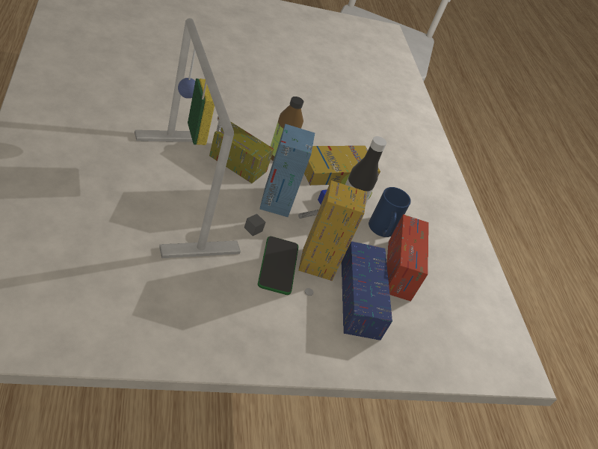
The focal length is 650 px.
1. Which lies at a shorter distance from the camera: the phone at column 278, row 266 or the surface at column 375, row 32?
The nearer one is the phone at column 278, row 266.
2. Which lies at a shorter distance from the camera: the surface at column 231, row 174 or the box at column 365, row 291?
The nearer one is the box at column 365, row 291.
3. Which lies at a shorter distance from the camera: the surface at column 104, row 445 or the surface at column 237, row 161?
The nearer one is the surface at column 237, row 161.
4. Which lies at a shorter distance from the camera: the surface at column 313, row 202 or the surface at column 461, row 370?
The nearer one is the surface at column 461, row 370.
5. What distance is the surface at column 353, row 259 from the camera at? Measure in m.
The camera is 1.32 meters from the surface at column 353, row 259.
